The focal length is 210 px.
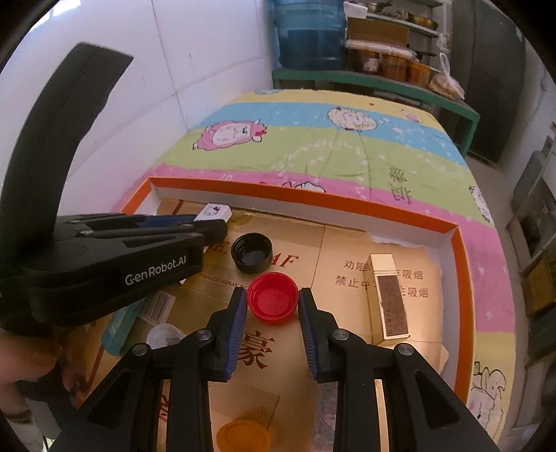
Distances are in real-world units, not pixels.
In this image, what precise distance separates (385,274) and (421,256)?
52 millimetres

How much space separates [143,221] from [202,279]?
0.204 feet

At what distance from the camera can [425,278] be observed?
13.2 cm

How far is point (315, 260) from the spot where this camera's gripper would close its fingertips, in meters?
0.044

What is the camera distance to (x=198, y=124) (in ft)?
1.203

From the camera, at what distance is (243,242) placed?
0.161 m

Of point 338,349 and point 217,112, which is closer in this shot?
point 338,349

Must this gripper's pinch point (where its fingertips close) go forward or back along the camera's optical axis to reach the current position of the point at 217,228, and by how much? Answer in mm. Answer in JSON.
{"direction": "forward", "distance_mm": 22}

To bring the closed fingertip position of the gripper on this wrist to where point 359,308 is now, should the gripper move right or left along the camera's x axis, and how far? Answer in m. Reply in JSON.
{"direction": "right", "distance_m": 0.056}

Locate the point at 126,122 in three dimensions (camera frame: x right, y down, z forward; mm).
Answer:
(-217, -170, 225)

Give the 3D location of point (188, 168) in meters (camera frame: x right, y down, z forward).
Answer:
(-0.113, -0.092, 0.257)

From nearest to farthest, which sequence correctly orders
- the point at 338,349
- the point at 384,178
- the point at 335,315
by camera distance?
the point at 338,349, the point at 335,315, the point at 384,178

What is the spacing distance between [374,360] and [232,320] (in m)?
0.062

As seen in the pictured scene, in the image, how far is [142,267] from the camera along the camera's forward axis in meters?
0.064

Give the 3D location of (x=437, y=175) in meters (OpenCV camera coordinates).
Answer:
(0.212, -0.081, 0.211)

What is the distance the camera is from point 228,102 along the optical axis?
0.448 m

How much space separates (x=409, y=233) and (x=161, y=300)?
0.663 ft

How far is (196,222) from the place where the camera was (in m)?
0.133

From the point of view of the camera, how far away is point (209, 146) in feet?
0.952

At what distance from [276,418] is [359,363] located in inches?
3.02

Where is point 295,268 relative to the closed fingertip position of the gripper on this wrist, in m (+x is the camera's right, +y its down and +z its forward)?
(0.014, -0.015, 0.024)

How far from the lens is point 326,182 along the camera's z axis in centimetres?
21.1

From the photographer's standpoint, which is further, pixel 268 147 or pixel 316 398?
pixel 268 147

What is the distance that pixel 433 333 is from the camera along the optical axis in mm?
107

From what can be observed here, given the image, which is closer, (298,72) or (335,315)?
(335,315)

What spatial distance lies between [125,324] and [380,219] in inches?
8.41

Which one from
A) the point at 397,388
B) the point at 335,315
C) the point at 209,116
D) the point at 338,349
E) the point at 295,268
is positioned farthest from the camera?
the point at 209,116
